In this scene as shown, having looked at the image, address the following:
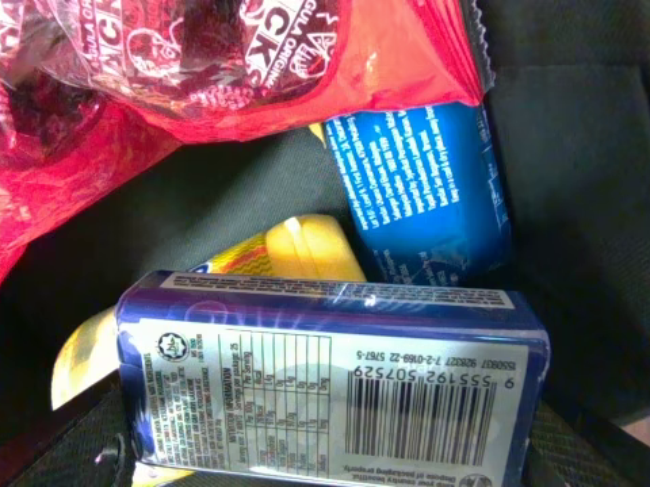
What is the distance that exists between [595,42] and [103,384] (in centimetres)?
11.0

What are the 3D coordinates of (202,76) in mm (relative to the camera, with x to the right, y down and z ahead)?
(-20, -28, 72)

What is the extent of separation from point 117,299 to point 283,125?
4.48 inches

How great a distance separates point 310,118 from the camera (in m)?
0.079

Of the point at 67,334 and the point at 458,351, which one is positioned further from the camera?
the point at 67,334

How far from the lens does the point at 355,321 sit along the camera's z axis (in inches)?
2.89

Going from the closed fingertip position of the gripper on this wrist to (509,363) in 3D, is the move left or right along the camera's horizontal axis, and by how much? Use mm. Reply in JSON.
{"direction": "right", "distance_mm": 33}

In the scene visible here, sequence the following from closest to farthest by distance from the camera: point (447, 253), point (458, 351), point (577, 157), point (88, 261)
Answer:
point (458, 351) < point (577, 157) < point (447, 253) < point (88, 261)

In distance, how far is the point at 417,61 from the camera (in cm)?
7.5

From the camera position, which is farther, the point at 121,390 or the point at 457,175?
the point at 457,175

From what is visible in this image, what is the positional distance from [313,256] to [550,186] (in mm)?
62

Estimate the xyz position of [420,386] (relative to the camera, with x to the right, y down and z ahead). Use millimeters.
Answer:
(16, 24, 74)

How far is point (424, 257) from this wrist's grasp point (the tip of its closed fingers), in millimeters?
53

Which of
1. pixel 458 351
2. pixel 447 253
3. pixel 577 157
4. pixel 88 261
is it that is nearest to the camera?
pixel 458 351

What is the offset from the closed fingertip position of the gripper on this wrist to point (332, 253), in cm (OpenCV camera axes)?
(0.5, -3.2, 1.3)

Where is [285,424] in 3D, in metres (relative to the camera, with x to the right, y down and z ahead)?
(-0.007, 0.033, 0.080)

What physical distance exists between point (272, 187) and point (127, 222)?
0.169ft

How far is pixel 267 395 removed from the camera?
78 mm

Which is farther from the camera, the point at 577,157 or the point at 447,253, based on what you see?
the point at 447,253

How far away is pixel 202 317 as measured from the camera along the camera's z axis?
2.97 inches

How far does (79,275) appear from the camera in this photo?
15.4 centimetres

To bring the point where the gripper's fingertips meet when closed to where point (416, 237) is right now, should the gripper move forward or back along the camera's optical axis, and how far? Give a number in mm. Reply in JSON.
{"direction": "forward", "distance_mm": 27}

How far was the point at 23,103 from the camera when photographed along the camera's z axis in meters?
0.070

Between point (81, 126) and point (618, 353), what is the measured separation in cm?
13.1

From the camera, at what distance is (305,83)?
0.074 meters

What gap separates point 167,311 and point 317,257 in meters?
0.041

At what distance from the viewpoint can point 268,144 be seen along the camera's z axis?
14.2 centimetres
